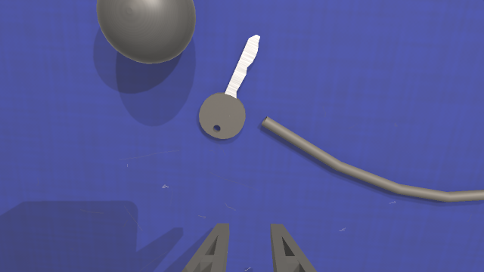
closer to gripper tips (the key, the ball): The key
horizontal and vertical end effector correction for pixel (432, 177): Right by 3.9 inches, up by 0.0 inches
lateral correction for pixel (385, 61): Right
